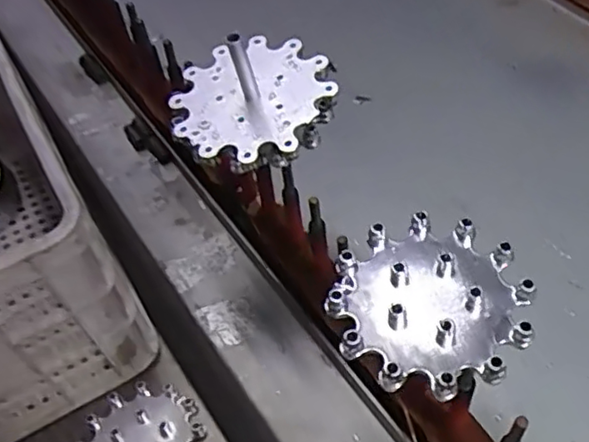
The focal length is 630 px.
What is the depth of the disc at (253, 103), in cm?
56.0
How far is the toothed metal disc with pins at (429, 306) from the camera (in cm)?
45.6
